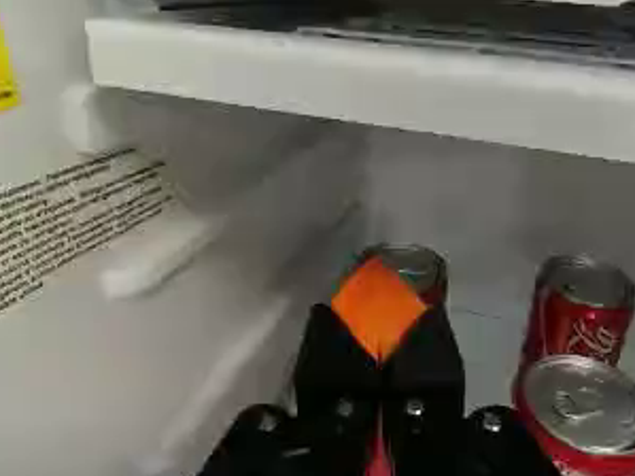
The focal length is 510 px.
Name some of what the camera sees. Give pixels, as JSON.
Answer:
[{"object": "can", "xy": [413, 266]}]

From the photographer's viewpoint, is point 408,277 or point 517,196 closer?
point 408,277

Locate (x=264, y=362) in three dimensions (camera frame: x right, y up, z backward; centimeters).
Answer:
(-2.8, -7.0, -29.7)

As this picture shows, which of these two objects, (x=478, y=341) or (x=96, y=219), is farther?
(x=478, y=341)

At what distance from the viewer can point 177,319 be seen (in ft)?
0.711

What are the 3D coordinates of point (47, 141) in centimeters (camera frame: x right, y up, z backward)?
(-7.0, 2.6, -14.3)

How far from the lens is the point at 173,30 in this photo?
12.4 cm

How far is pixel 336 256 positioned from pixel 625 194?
223 millimetres

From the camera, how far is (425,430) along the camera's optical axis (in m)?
0.124

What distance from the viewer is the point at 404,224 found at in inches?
17.12

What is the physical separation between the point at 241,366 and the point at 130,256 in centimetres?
11.1

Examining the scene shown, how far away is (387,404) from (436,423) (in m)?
0.016

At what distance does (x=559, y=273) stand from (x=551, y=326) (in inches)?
1.30

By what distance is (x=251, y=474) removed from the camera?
0.117m

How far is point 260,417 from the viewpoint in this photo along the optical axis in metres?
0.131

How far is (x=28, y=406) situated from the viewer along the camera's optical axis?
6.23 inches

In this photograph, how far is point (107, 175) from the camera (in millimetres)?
165

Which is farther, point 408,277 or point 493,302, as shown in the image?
point 493,302
